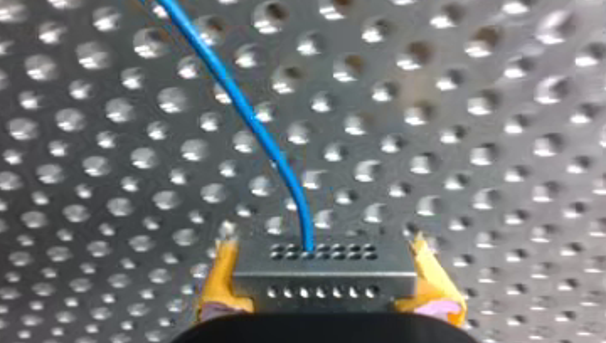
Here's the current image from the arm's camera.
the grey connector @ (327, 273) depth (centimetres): 11
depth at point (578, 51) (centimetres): 15
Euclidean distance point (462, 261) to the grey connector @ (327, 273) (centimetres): 11
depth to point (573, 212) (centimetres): 18
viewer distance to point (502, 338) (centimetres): 23
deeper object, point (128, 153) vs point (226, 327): point (128, 153)
